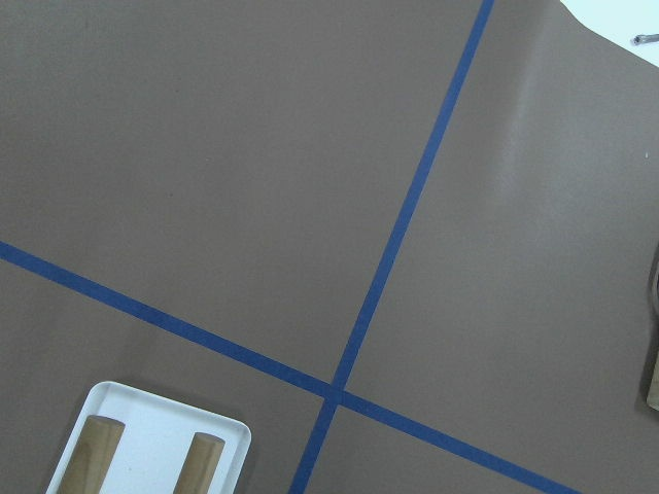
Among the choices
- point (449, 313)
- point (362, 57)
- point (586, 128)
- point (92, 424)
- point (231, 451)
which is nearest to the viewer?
point (92, 424)

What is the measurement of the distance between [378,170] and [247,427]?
0.211 m

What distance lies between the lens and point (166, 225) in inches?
13.22

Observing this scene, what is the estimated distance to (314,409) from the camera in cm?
33.1

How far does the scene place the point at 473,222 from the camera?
384mm

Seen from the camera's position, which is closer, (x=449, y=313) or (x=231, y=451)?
(x=231, y=451)

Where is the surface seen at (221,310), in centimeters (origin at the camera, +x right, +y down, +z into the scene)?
(-7.5, 4.2, 33.2)

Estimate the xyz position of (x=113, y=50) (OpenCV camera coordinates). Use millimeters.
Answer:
(-160, -148, 354)

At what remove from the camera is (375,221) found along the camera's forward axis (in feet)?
1.206

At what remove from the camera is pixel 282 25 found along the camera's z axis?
38.6 centimetres

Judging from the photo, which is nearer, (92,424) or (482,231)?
(92,424)

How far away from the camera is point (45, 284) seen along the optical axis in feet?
1.026

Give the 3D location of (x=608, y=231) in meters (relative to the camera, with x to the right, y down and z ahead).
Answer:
(0.237, -0.016, 0.408)

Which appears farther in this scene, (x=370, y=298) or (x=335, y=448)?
(x=370, y=298)

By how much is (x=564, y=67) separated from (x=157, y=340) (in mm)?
416

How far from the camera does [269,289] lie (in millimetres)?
341

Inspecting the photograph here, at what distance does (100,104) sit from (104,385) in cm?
19.6

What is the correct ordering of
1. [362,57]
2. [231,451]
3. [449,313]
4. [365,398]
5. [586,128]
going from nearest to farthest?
1. [231,451]
2. [365,398]
3. [449,313]
4. [362,57]
5. [586,128]

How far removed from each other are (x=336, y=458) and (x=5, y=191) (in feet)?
0.940

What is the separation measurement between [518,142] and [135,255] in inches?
12.56

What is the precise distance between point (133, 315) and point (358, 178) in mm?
190

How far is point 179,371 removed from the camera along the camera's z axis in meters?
0.319

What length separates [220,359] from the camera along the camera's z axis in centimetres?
32.5
